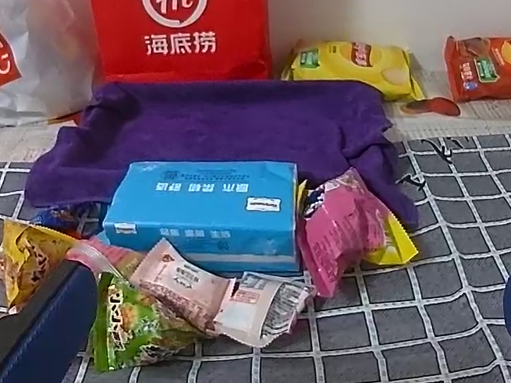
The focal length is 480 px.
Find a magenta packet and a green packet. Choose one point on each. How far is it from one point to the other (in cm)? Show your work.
Magenta packet: pixel (342, 230), depth: about 34.8 cm
Green packet: pixel (132, 324), depth: about 28.3 cm
Gap in the image plane: about 15.1 cm
Depth gap = 34.8 - 28.3 = 6.5 cm
Total distance = sqrt(gap in the image plane^2 + depth gap^2) = sqrt(15.1^2 + 6.5^2) = 16.4 cm
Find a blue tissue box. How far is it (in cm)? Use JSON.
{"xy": [206, 214], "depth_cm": 36.3}
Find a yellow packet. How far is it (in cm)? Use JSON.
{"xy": [30, 257], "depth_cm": 30.7}
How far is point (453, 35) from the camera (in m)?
0.710
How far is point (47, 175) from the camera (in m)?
0.445
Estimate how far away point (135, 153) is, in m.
0.534
